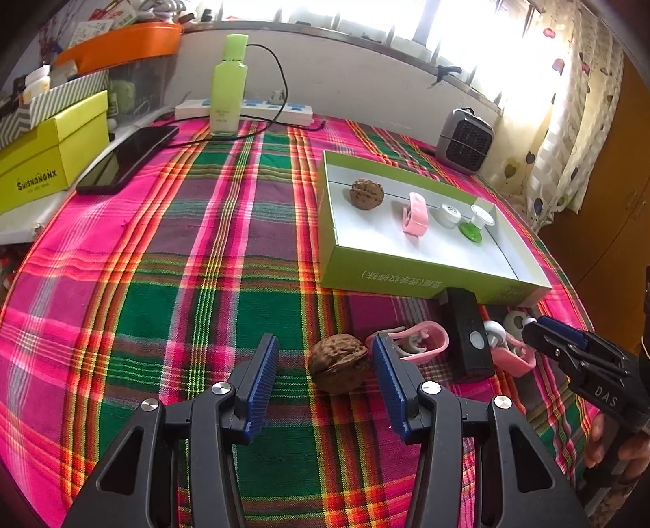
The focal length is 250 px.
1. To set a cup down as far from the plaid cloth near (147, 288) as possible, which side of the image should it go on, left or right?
right
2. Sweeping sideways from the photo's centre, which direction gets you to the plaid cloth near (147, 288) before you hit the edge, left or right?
left
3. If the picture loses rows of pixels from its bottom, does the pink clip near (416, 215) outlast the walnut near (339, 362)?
yes
